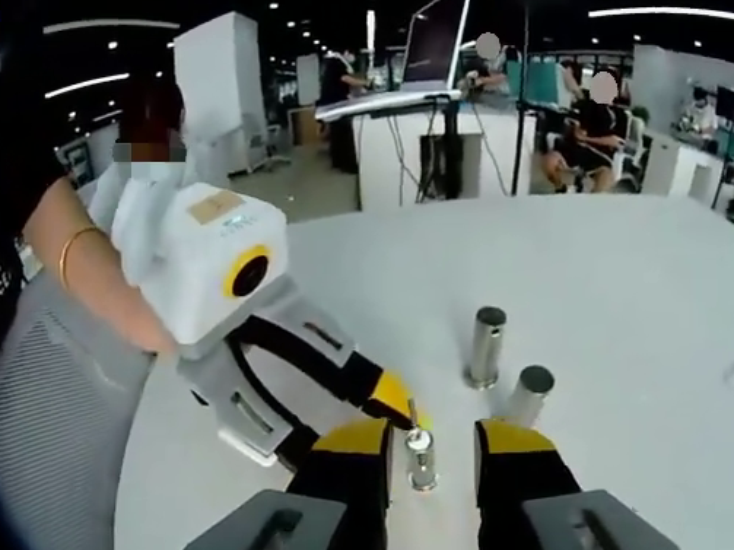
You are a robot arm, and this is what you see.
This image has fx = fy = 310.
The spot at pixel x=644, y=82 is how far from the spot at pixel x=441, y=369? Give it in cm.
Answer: I'd say 545.5 centimeters.
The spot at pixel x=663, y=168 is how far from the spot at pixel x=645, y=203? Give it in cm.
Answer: I'd say 266.2 centimeters.
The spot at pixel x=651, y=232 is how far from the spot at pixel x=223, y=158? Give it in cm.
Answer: I'd say 379.8 centimeters.
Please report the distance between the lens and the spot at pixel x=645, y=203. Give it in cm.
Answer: About 44.8 centimeters.
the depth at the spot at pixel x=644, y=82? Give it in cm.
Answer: Approximately 250.5 centimeters.
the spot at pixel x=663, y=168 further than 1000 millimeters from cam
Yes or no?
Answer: Yes.
